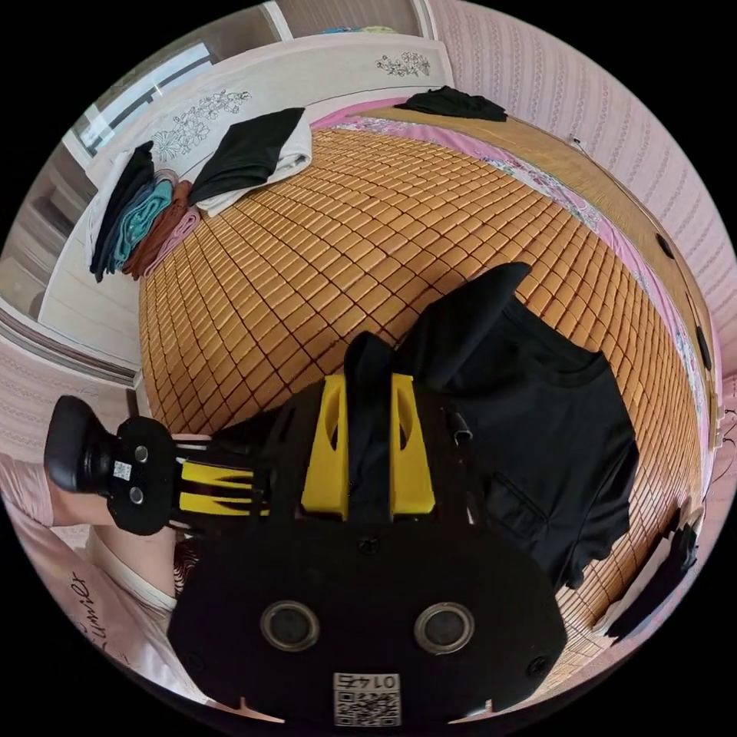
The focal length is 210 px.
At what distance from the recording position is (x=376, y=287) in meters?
0.22

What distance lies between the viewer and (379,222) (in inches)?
9.75

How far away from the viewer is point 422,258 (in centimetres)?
22.6

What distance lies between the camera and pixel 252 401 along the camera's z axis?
0.688ft

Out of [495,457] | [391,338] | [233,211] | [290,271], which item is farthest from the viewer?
[233,211]

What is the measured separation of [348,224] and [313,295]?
12.2 cm

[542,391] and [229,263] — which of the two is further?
[229,263]

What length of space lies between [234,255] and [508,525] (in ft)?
1.62

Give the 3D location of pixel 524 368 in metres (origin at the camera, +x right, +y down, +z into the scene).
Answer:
(0.151, -0.008, 0.177)

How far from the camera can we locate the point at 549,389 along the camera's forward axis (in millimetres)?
169

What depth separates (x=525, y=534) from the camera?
0.14 metres

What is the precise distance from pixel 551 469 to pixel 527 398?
0.250 ft

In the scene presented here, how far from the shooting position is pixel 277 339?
0.22m

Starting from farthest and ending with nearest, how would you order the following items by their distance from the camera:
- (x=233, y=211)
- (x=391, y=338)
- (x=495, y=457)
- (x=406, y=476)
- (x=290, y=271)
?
(x=233, y=211), (x=290, y=271), (x=391, y=338), (x=495, y=457), (x=406, y=476)

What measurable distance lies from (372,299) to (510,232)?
22.5 cm

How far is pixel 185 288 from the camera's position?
0.925 feet

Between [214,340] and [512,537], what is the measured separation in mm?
402

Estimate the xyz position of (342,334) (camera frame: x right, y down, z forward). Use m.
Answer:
(-0.028, -0.043, 0.215)

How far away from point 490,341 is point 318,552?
0.21 m

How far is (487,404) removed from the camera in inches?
6.95

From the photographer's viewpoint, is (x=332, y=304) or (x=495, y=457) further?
(x=332, y=304)

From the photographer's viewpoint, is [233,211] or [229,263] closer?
[229,263]

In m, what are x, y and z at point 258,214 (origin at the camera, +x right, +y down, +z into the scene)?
(-0.207, -0.301, 0.301)
